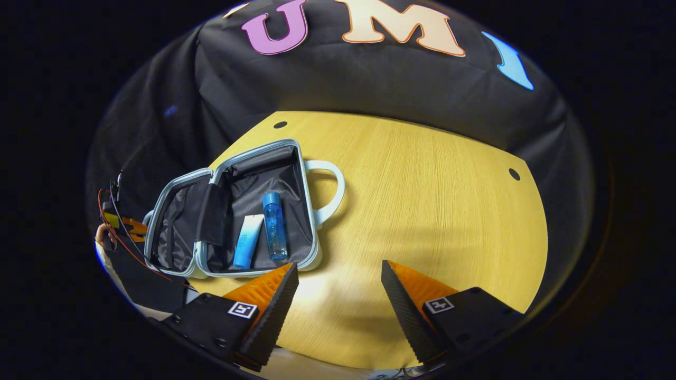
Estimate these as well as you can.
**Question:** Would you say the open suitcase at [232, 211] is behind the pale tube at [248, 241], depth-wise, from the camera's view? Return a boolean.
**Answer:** true

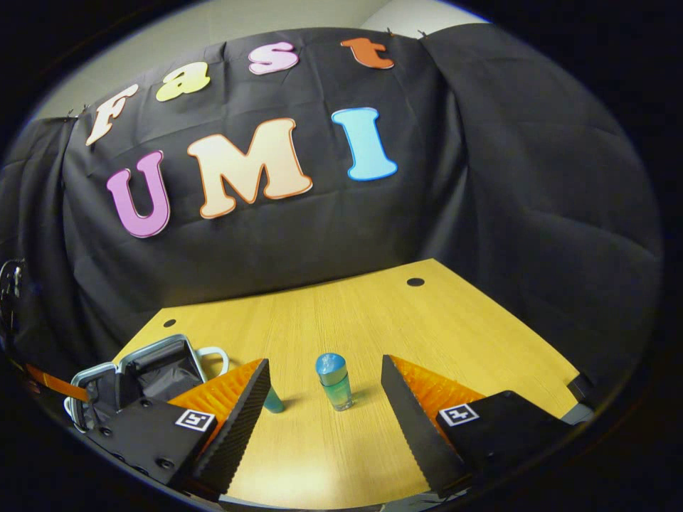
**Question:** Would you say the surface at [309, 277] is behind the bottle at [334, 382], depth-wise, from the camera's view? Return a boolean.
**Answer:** true

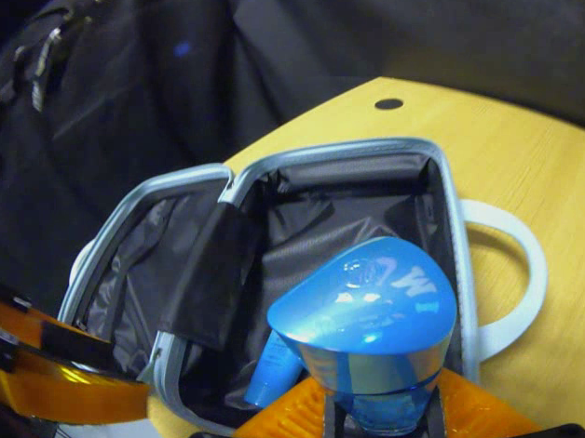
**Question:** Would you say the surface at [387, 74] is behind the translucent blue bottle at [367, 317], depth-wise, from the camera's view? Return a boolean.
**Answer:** true

